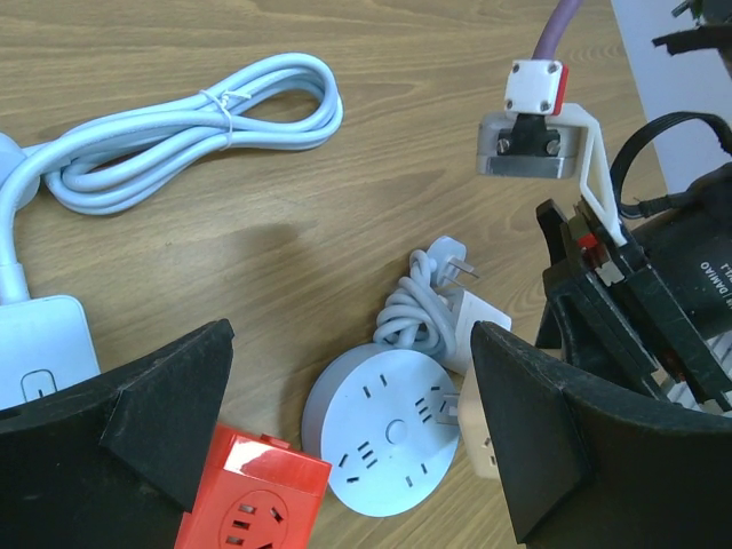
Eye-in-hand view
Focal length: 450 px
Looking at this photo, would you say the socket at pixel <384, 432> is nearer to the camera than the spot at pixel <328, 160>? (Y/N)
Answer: Y
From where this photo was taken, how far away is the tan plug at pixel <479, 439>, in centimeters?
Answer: 24.2 centimeters or so.
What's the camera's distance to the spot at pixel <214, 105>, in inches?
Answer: 9.4 inches.
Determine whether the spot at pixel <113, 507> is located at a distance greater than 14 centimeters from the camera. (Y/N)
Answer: N
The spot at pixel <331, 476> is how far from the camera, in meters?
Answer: The camera is 0.246 meters from the spot at pixel <331, 476>.
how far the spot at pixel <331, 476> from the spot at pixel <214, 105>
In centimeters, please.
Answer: It comes to 21.1 centimeters.
